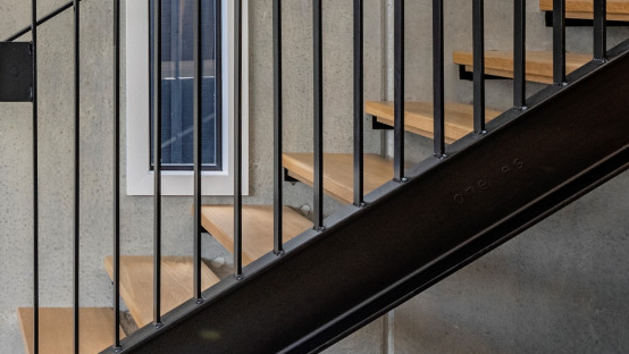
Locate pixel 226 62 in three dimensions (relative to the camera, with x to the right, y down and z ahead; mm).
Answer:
(-312, -405, 3803)

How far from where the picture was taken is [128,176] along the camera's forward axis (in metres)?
3.78

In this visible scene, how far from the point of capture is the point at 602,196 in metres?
4.04

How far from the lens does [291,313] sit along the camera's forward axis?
262cm

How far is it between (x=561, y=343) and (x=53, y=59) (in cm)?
209

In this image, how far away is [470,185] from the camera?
2641 millimetres

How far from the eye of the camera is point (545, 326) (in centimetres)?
402

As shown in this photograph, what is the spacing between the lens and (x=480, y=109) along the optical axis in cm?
259

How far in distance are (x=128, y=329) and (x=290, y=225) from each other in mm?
849

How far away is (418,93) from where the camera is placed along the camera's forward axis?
3.87 metres

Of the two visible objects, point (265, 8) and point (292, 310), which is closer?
point (292, 310)

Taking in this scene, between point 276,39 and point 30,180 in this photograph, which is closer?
point 276,39

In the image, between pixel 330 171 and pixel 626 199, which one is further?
pixel 626 199

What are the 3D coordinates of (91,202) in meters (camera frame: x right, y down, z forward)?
(-0.79, 0.09, 3.78)

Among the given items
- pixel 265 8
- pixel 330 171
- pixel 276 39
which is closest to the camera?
pixel 276 39

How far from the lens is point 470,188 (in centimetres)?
264

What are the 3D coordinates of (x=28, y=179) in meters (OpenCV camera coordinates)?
(-1.01, 0.01, 3.73)

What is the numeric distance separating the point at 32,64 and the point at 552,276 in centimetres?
217

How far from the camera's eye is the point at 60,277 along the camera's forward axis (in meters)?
3.78

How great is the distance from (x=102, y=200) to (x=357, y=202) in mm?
1464

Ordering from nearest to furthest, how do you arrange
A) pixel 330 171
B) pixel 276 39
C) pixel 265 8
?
pixel 276 39, pixel 330 171, pixel 265 8

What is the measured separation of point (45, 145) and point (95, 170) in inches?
7.8

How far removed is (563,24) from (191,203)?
171cm
